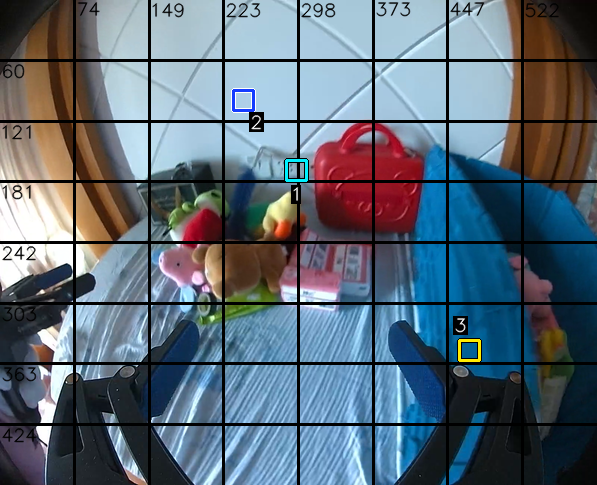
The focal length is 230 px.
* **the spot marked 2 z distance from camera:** 55.3 cm
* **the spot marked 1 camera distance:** 69.4 cm
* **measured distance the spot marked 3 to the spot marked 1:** 66.8 cm
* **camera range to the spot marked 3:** 14.1 cm
